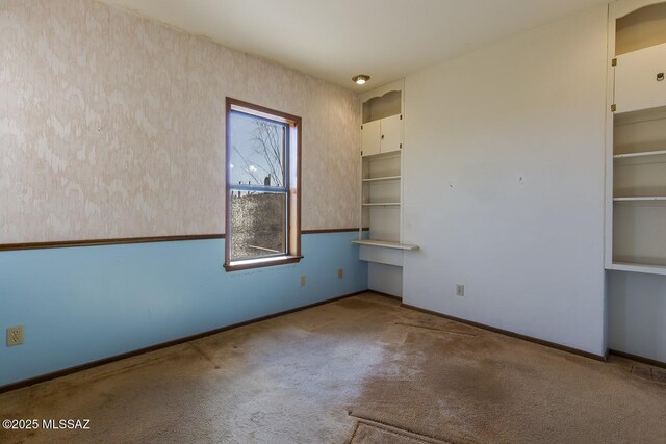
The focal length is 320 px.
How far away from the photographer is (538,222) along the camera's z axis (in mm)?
2852

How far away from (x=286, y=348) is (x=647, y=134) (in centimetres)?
333

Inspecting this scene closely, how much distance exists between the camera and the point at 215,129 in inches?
119

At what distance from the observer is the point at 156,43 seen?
8.75 feet

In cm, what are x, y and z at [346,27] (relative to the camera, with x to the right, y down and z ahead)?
(11, -169, 279)

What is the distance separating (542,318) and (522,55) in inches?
93.5

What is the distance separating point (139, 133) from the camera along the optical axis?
8.50ft

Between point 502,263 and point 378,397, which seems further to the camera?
point 502,263

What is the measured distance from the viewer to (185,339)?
2861mm

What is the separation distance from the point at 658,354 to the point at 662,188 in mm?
1262

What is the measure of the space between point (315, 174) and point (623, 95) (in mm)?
2843

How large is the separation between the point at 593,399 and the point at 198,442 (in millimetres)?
2349

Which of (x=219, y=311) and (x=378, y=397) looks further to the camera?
(x=219, y=311)

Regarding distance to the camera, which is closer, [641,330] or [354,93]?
[641,330]

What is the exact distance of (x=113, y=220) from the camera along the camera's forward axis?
2.47m

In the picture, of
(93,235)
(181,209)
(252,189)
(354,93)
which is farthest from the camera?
(354,93)

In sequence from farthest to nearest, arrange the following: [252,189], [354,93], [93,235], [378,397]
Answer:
[354,93] → [252,189] → [93,235] → [378,397]

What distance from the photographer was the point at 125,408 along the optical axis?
1.90 m

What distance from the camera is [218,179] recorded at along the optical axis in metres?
3.06

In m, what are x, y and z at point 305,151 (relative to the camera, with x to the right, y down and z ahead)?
(-0.33, -0.84, 3.79)

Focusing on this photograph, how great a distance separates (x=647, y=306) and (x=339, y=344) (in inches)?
96.8

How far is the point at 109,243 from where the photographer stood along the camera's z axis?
2447mm

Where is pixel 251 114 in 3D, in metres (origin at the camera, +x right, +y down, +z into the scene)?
(-0.87, -1.14, 3.39)
